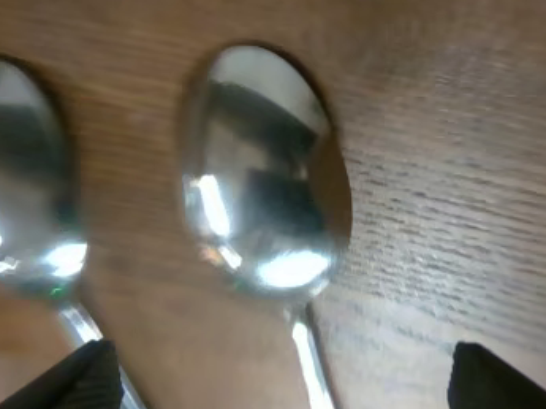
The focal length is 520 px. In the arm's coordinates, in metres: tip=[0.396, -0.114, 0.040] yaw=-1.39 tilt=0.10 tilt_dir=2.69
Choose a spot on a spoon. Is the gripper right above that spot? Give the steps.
Spoon: at (263, 172)
Where the gripper would land: (289, 223)
Error right in the image ≈ -0.007 m
Error up in the image ≈ 0.014 m
Image right, in the arm's axes = (cos(yaw), sin(yaw)) = (cos(-1.39), sin(-1.39)) = (0.180, -0.984)
Image up, in the arm's axes = (-sin(yaw), cos(yaw)) = (0.984, 0.180)
Move = error right * image right + error up * image up = -0.007 * (0.180, -0.984) + 0.014 * (0.984, 0.180) = (0.013, 0.009) m
Target = tip + move = (0.396, -0.114) + (0.013, 0.009) = (0.409, -0.105) m
Length of the move = sqrt(0.013^2 + 0.009^2) = 0.016 m
Lined up (within 0.02 m)? 0.016 < 0.02, so yes
